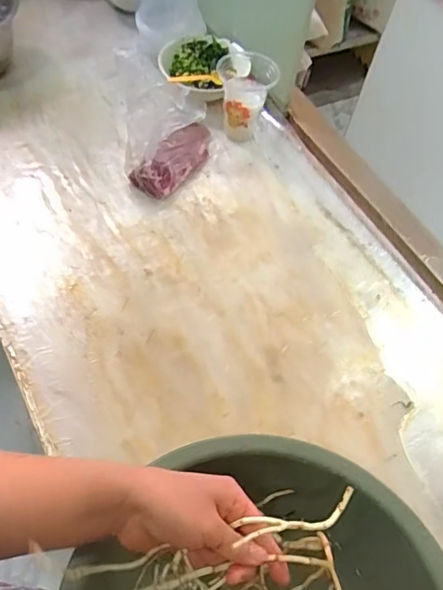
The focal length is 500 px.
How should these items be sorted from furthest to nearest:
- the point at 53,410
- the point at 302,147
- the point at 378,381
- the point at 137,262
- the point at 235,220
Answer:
the point at 302,147 > the point at 235,220 > the point at 137,262 > the point at 378,381 > the point at 53,410

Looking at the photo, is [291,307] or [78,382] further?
[291,307]

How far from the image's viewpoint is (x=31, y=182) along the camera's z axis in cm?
74.1

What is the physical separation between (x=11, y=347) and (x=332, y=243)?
0.45 meters

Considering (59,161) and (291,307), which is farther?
(59,161)

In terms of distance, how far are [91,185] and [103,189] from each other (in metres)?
0.02

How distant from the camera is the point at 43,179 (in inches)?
29.36

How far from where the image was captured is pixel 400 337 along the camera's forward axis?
64.8 centimetres

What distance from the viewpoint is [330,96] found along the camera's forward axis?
220.9 cm

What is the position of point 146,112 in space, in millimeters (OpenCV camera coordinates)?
(-106, -241, 722)

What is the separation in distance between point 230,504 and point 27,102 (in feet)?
2.46

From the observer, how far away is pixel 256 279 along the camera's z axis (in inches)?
26.57

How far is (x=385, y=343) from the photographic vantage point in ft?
2.10

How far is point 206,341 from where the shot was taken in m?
0.60

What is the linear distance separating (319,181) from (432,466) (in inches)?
17.53

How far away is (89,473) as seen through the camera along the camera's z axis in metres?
0.32

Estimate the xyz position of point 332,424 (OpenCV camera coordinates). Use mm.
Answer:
(126, 151, 563)

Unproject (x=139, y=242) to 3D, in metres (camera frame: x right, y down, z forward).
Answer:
(-0.114, -0.067, 0.688)

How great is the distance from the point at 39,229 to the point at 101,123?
24.6cm

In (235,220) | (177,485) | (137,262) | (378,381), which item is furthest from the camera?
(235,220)

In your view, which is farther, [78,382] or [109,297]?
[109,297]

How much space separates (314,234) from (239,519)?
464mm

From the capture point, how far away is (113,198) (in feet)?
2.40
